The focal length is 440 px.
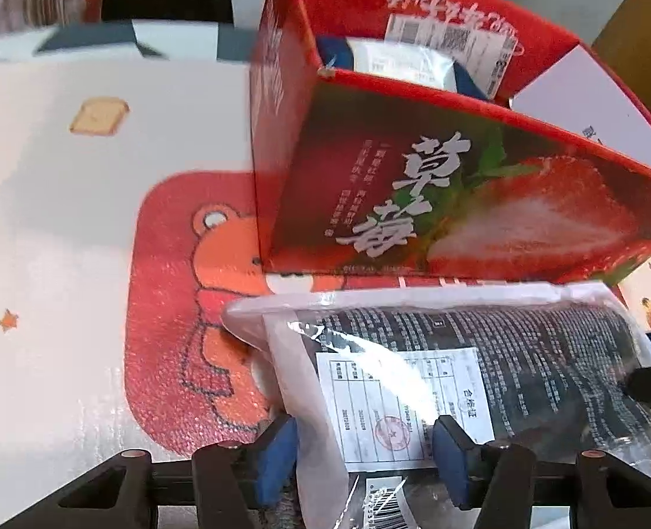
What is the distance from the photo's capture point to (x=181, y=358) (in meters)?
0.203

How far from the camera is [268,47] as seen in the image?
25.9 centimetres

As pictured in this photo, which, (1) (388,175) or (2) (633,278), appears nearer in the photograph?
(1) (388,175)

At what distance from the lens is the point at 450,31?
1.129 feet

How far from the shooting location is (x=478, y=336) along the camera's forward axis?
6.97 inches

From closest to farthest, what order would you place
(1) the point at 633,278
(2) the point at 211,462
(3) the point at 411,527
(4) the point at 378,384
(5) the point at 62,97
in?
(2) the point at 211,462 < (3) the point at 411,527 < (4) the point at 378,384 < (5) the point at 62,97 < (1) the point at 633,278

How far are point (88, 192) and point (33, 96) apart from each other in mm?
139

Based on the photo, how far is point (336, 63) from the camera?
0.303 m

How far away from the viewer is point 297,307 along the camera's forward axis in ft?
0.666

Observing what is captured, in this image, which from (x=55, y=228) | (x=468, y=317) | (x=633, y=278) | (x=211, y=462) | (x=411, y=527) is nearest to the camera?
(x=211, y=462)

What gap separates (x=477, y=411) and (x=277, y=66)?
19.4 cm

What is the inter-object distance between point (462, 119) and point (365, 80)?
45 millimetres

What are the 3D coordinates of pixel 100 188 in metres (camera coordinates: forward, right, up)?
(0.248, -0.141, 0.051)

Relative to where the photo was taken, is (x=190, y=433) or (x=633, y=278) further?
(x=633, y=278)

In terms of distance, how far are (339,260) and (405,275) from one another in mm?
48

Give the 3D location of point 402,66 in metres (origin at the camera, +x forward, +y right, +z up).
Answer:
(0.322, 0.057, 0.160)

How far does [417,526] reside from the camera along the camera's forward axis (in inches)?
4.81

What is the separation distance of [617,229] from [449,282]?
12.2 centimetres

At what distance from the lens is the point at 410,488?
130 mm

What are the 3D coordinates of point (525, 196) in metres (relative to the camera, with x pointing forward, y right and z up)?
(0.209, 0.102, 0.038)

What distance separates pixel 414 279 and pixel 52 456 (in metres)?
0.224

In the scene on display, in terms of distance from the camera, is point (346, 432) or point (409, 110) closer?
point (346, 432)

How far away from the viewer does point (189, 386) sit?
196 millimetres
